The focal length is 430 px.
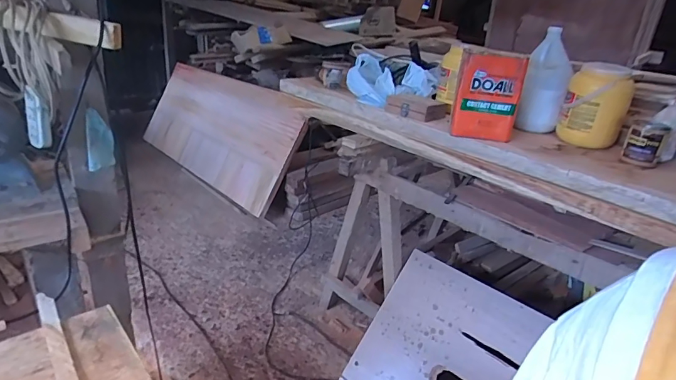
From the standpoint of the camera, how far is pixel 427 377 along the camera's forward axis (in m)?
1.445

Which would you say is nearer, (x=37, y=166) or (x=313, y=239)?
(x=37, y=166)

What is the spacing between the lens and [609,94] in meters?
1.126

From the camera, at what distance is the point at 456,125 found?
1244 millimetres

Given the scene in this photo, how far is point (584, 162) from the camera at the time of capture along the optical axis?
110.5cm

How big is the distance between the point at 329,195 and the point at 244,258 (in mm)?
704

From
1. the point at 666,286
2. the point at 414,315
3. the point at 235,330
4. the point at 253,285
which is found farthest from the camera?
the point at 253,285

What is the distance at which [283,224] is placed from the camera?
103.08 inches

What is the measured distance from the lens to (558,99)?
1.287 meters

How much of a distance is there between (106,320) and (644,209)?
110.6 cm

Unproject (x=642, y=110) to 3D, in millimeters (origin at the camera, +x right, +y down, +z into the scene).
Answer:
(935, -246, 1312)

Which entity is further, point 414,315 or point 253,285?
point 253,285

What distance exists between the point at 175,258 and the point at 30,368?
1657 millimetres

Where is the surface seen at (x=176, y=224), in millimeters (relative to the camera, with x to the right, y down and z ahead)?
(-987, 213, 2611)

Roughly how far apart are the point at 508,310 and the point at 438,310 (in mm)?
236

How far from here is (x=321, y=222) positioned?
2.682m

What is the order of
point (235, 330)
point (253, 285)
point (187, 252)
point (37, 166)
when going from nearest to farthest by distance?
point (37, 166), point (235, 330), point (253, 285), point (187, 252)

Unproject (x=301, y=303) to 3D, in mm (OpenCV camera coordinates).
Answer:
(-169, 525, 1970)

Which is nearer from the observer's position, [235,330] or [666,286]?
[666,286]

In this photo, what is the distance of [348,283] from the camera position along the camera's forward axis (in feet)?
7.098

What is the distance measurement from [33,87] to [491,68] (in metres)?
1.047

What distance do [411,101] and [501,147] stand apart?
0.343 m

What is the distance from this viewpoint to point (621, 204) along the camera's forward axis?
969 millimetres
